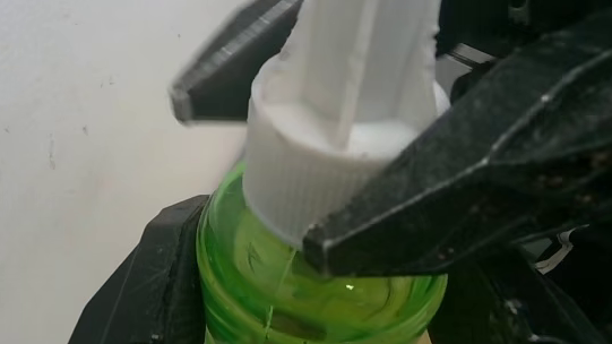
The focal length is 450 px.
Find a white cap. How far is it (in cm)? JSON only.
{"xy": [346, 95], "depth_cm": 5.5}
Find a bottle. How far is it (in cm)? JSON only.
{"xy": [313, 342], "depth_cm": 6.5}
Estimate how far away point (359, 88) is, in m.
0.06
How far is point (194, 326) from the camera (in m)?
0.07
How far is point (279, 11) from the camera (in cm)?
7.3
